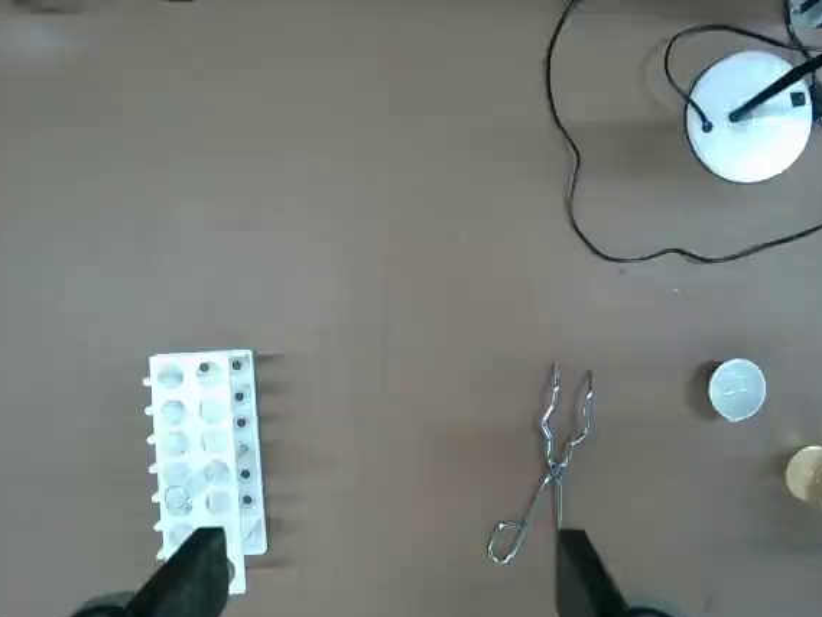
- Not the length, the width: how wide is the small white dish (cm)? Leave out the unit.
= 6.5
